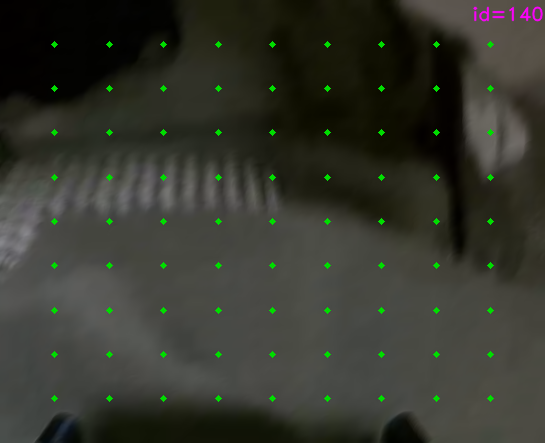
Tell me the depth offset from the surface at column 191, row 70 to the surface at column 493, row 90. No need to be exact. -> About 13 centimetres
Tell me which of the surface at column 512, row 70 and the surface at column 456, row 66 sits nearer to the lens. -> The surface at column 456, row 66
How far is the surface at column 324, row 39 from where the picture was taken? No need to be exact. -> About 37 centimetres
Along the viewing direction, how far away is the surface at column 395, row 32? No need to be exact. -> About 39 centimetres
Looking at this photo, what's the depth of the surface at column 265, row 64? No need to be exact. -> About 37 centimetres
